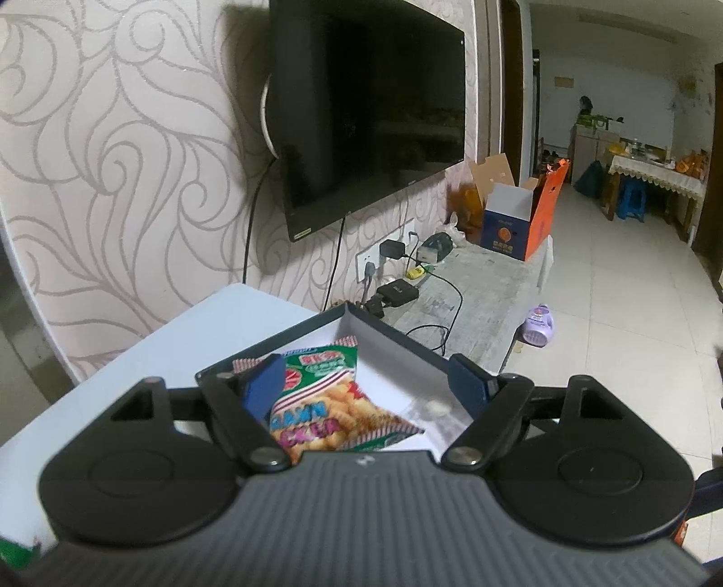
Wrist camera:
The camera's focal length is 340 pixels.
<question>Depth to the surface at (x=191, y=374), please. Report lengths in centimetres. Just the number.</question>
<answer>30.5</answer>
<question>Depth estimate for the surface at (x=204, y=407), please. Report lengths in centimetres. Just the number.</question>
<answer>8.6</answer>
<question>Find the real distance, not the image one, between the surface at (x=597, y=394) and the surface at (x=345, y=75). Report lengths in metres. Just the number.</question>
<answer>0.674</answer>
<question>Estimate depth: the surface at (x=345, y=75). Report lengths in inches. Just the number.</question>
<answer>22.6</answer>
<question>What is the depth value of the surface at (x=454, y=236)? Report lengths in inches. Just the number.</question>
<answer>52.2</answer>
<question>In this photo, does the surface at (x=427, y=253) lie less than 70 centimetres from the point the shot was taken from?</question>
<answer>no</answer>
